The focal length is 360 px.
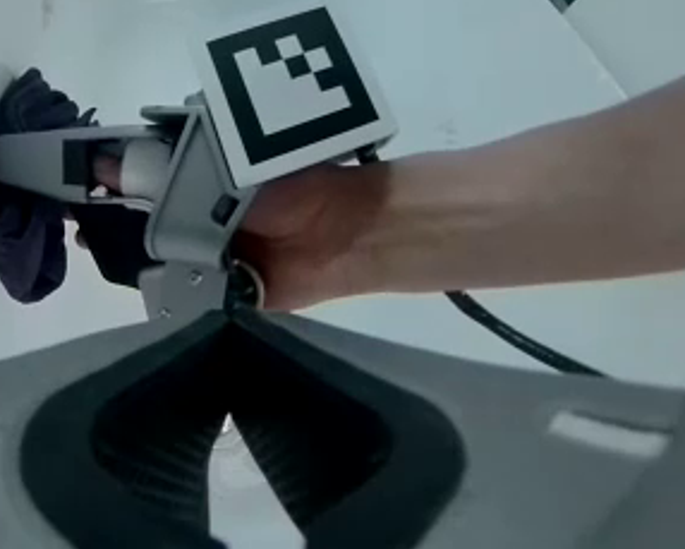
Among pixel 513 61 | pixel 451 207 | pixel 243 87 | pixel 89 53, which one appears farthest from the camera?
pixel 513 61

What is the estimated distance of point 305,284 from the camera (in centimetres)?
16.2

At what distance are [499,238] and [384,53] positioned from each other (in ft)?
1.761

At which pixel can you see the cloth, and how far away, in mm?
(29,214), 131 mm

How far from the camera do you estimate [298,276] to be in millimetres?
160

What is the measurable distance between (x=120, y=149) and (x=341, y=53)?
0.099 meters

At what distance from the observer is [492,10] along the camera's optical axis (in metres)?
0.450

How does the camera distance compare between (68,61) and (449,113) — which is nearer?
(68,61)

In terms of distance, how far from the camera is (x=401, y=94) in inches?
21.17

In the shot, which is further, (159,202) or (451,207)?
(451,207)

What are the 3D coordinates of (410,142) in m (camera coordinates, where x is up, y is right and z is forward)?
(0.187, 0.108, 0.525)

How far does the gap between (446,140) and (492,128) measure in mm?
65

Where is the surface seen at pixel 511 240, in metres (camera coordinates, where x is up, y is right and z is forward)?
(0.011, 0.069, 0.153)

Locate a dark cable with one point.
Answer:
(511,332)

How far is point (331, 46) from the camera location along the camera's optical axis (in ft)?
0.384

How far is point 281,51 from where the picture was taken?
0.368ft

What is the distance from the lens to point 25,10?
0.130 meters

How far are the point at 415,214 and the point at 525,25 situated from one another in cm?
46.9

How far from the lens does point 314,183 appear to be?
0.145 meters
